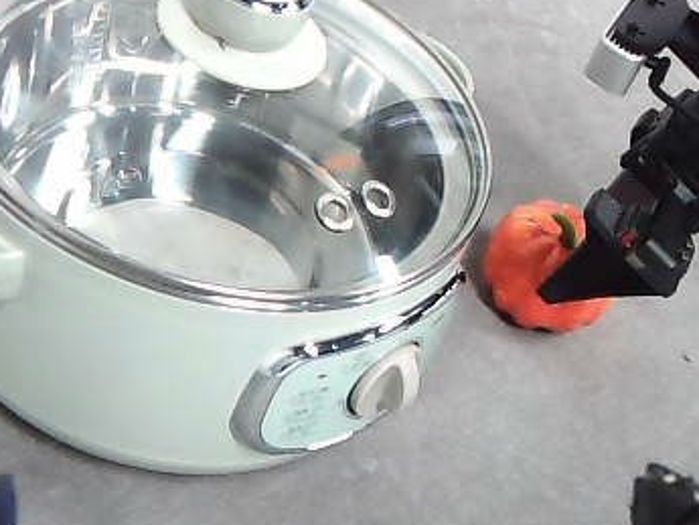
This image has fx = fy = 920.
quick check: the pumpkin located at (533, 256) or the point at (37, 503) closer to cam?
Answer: The nearer one is the point at (37, 503).
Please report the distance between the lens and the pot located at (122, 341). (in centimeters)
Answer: Its depth is about 33.8cm.
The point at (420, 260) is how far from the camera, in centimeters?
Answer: I'd estimate 37.9cm.
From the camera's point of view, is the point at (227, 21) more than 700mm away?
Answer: no
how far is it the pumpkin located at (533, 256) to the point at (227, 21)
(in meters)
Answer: I get 0.244m.
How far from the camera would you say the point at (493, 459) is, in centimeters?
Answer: Close to 48.6cm.
